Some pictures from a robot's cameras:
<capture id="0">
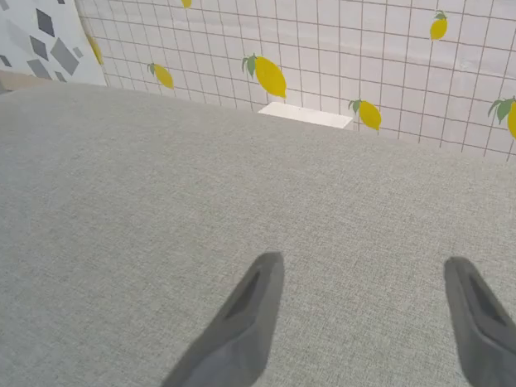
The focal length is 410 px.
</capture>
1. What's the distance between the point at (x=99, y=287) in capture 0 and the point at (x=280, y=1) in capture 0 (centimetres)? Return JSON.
{"answer_cm": 81.2}
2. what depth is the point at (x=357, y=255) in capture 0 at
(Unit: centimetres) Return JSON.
{"answer_cm": 25.1}
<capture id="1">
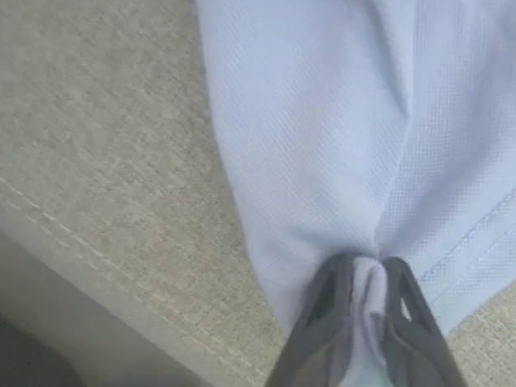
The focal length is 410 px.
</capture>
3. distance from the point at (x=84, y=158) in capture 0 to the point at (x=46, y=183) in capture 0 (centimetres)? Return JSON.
{"answer_cm": 4.2}
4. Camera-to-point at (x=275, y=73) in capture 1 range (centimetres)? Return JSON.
{"answer_cm": 11.3}
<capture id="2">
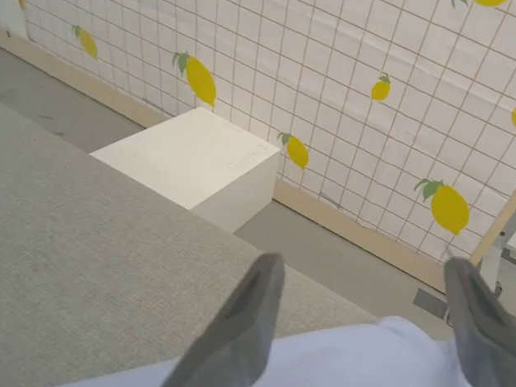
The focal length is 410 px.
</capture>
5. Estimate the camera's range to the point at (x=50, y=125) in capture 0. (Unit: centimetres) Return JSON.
{"answer_cm": 46.7}
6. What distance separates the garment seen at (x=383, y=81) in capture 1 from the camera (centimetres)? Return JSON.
{"answer_cm": 10.9}
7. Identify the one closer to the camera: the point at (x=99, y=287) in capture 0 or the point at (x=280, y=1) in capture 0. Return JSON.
{"answer": "point at (x=99, y=287) in capture 0"}
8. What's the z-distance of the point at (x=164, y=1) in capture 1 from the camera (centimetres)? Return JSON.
{"answer_cm": 13.3}
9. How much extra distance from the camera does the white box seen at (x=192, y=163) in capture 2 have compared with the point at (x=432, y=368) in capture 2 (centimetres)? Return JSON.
{"answer_cm": 53.6}
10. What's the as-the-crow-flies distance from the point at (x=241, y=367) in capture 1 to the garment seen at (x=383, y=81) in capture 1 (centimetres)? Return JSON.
{"answer_cm": 10.1}
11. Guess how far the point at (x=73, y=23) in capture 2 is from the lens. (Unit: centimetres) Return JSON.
{"answer_cm": 110.8}
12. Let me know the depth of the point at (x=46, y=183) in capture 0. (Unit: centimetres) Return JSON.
{"answer_cm": 36.4}
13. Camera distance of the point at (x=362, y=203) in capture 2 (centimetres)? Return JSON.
{"answer_cm": 84.2}
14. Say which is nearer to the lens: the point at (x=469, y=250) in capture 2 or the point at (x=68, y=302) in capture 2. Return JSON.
{"answer": "point at (x=68, y=302) in capture 2"}
